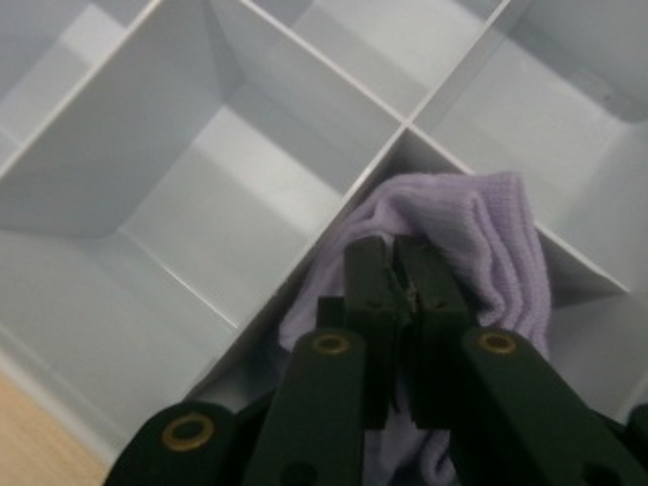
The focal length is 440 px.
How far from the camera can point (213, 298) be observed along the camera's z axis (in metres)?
0.148

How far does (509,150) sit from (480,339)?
0.105 metres

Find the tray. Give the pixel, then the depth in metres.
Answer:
(122, 152), 0.126 metres

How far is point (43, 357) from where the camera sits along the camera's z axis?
3.02 inches

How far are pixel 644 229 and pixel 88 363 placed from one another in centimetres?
12.7

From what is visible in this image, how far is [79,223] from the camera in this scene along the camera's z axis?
0.132 m

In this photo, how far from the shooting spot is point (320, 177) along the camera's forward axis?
0.150 meters

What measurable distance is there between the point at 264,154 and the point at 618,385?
0.393ft

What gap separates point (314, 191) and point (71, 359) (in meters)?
0.090

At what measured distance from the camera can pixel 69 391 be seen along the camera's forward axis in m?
0.073

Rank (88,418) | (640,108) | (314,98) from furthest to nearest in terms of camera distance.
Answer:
(640,108) > (314,98) > (88,418)

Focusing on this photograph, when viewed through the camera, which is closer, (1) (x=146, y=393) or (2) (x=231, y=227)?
(1) (x=146, y=393)

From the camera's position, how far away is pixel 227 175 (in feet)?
0.499

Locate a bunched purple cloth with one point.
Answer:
(499, 237)

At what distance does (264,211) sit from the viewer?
0.150 meters

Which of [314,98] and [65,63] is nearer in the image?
[314,98]

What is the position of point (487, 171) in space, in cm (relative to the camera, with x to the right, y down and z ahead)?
(5.6, -2.5, 14.9)

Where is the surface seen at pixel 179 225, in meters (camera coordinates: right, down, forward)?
(-0.049, -0.006, 0.151)

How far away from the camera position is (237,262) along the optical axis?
0.489 feet
